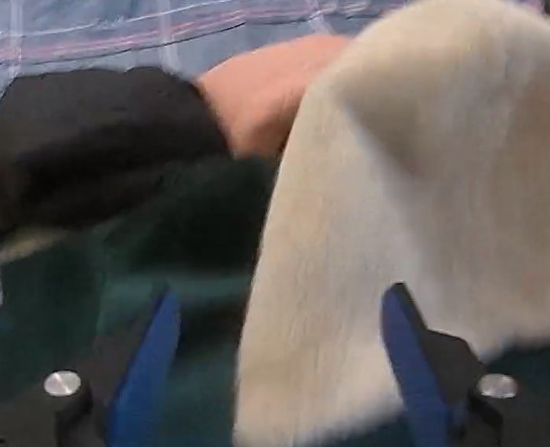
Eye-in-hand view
**Depth estimate for the surface at column 228, row 340, please. Reply in plain English.**
The distance between the camera and the surface at column 228, row 340 comes out to 27.4 cm.

**The surface at column 258, row 143 — depth? Reply in plain English.**
Seen from the camera, the surface at column 258, row 143 lies at a depth of 39.2 cm.

**I'd like the distance from the camera to the surface at column 473, row 401. Reply in plain English.**
The z-distance from the camera to the surface at column 473, row 401 is 7.6 cm.

**I'd like the distance from the camera to the surface at column 207, row 9. Reply in plain English.**
The distance between the lens and the surface at column 207, row 9 is 88.1 cm.

